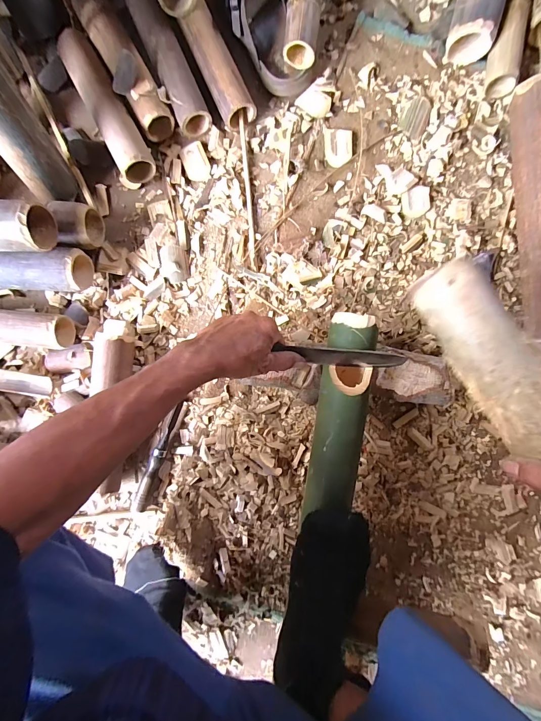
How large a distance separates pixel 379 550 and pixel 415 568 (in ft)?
0.212

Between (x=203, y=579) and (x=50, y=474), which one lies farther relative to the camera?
(x=203, y=579)

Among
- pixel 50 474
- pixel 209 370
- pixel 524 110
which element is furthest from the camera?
pixel 524 110

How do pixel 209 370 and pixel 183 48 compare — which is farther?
pixel 183 48

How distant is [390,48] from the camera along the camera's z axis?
525mm

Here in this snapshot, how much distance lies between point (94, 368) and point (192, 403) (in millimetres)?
161

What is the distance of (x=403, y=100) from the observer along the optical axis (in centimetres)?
52.2

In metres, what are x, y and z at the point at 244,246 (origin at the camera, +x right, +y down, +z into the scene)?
(-0.043, -0.192, 0.540)

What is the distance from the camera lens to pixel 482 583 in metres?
0.520

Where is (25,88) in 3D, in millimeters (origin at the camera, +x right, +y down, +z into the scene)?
(-420, -466, 548)

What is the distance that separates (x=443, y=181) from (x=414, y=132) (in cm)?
9.2

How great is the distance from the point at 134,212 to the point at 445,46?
0.571 m

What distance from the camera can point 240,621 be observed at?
53.3cm

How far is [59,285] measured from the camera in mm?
476

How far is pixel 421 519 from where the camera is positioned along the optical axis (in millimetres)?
526

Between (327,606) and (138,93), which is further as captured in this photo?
(138,93)

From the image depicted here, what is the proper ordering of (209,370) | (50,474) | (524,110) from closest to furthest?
(50,474) → (209,370) → (524,110)

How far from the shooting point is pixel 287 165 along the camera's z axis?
0.519 metres

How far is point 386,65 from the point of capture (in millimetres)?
526

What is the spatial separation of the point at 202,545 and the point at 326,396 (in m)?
0.319

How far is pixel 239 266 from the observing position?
0.541 meters

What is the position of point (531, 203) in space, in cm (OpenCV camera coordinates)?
(38.7, -23.3, 47.4)

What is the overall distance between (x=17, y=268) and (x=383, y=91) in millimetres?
638
